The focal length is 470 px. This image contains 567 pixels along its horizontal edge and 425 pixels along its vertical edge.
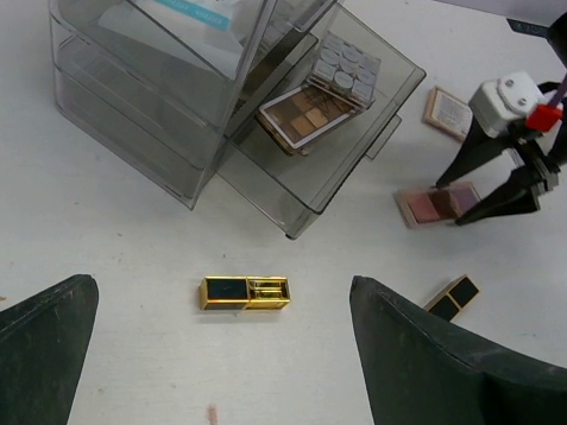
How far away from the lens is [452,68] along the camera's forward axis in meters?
0.705

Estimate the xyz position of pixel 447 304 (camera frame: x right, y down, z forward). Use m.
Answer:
(0.156, 0.089, 0.460)

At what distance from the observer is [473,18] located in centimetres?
80.2

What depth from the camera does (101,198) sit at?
0.406m

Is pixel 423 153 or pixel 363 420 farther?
pixel 423 153

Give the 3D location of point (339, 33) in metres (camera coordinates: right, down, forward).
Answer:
(0.056, -0.182, 0.490)

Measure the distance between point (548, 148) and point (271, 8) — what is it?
0.303m

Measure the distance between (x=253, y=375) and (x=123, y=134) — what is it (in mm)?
240

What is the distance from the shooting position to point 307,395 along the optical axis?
0.387 m

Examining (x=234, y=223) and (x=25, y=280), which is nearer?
(x=25, y=280)

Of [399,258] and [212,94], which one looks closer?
[212,94]

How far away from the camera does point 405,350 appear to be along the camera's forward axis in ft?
0.336

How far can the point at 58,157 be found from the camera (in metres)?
0.410

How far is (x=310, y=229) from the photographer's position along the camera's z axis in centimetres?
47.2

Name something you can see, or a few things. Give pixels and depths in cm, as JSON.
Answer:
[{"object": "brown palette", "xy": [304, 116], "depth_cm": 43.8}, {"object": "grey palette", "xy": [346, 65], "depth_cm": 46.7}, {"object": "gold-black case", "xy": [245, 293], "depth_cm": 38.8}]

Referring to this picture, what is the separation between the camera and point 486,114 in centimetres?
40.2

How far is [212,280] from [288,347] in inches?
3.52

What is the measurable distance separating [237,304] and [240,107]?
161 millimetres
